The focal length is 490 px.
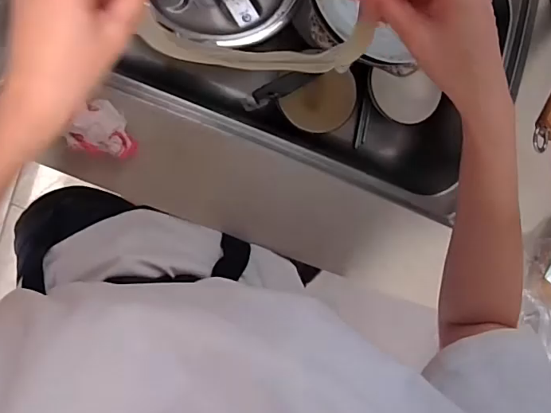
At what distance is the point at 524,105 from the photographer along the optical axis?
0.58m

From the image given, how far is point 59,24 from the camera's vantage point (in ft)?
0.70

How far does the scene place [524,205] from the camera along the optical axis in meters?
0.62

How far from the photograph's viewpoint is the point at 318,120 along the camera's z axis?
0.70 meters

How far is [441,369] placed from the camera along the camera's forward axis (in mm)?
322
